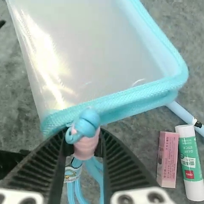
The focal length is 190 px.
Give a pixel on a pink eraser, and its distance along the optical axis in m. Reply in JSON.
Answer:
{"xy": [167, 158], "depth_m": 0.209}

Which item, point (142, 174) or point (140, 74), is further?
point (140, 74)

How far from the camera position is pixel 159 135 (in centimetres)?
22.5

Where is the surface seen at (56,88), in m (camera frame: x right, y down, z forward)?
(-0.046, -0.014, 0.192)

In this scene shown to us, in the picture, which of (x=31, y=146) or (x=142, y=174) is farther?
(x=31, y=146)

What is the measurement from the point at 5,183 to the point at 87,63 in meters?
0.146

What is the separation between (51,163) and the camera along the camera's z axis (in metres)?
0.095

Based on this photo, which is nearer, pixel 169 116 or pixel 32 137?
pixel 32 137

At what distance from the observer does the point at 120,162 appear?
98mm

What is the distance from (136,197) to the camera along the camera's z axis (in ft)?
0.247

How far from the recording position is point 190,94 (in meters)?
0.237

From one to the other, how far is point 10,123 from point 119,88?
0.123 meters

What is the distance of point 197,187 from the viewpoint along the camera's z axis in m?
0.210

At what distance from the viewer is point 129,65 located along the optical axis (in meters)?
0.210

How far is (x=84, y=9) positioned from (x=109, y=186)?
0.627ft

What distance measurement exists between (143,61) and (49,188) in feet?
0.561

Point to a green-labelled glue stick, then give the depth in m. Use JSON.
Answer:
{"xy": [190, 163], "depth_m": 0.212}

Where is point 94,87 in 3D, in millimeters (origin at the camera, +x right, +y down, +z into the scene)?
(-8, -15, 199)

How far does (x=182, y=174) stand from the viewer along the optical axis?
22.6cm

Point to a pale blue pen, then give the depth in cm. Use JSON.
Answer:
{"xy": [198, 125], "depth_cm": 22.5}
